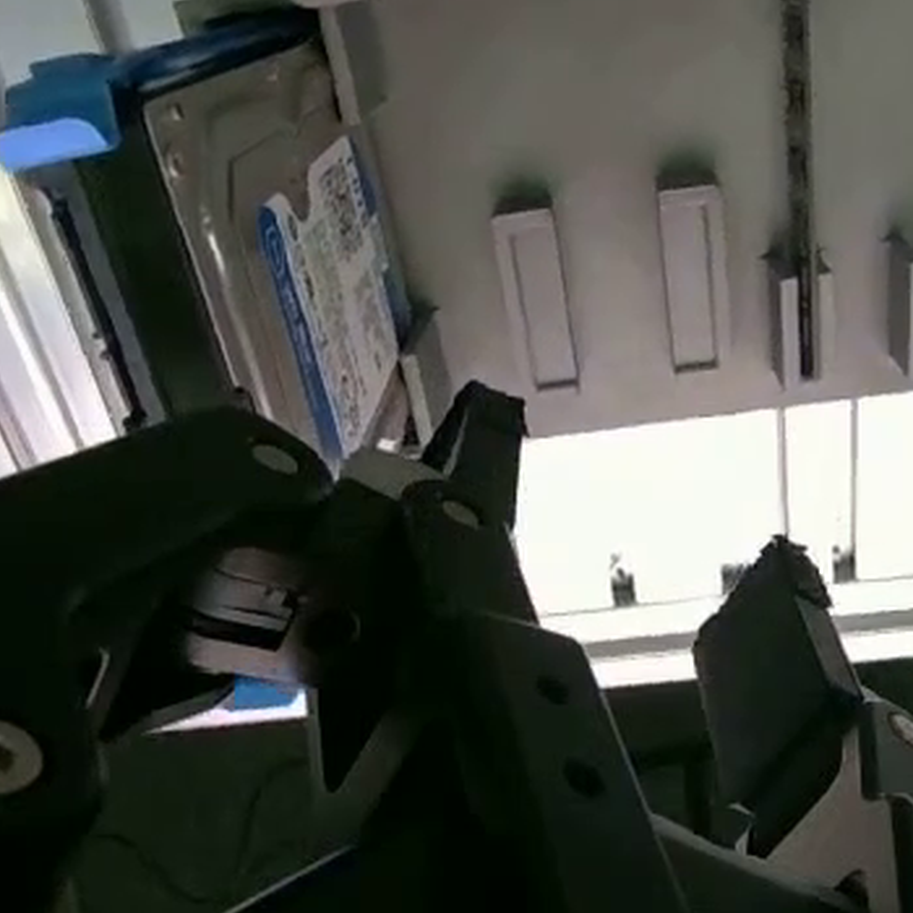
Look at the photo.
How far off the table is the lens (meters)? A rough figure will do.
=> 0.32 m
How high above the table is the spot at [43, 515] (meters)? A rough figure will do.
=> 0.25 m
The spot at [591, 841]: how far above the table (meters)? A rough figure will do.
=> 0.27 m
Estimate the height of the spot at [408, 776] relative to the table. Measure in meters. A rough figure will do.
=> 0.25 m
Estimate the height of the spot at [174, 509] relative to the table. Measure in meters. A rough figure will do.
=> 0.24 m
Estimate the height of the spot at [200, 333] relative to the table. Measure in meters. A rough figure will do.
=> 0.16 m
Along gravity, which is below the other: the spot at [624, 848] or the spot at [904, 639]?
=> the spot at [904, 639]
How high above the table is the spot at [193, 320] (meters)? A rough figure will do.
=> 0.16 m
